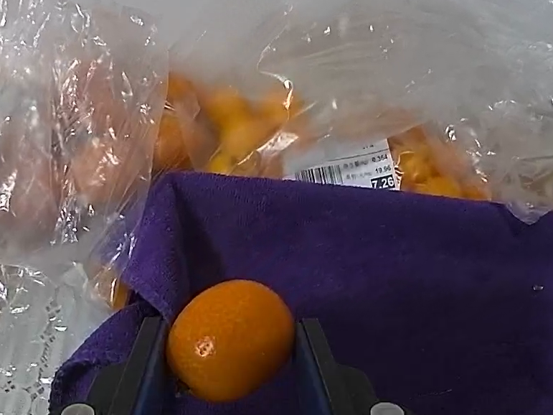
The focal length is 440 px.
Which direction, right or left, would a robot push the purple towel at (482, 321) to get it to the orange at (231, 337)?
left

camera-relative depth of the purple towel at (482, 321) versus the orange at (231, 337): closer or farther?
farther

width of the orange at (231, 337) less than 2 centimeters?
nope

